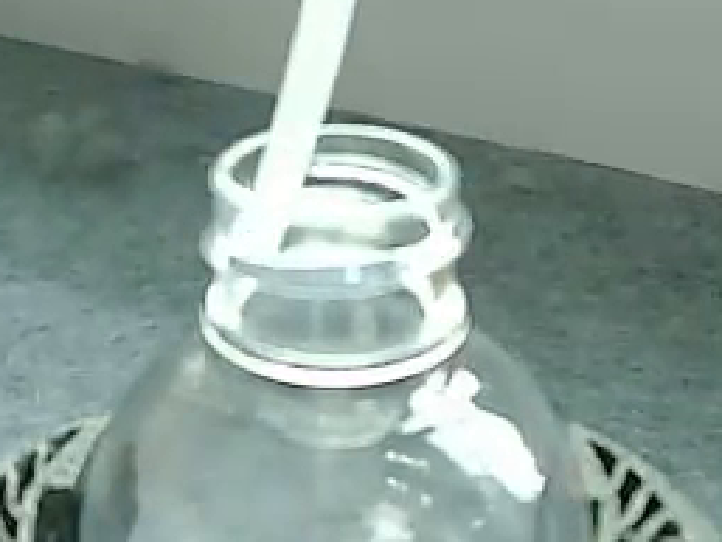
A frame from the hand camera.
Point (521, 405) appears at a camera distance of 12 cm.
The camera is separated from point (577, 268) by 42 cm.
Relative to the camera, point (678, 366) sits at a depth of 38 cm.
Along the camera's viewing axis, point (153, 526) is 11 cm out.
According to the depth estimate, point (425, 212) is 11 cm from the camera.
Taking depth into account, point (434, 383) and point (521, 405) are 1 cm apart.
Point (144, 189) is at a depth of 44 cm.
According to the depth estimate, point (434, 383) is 11 cm from the camera.
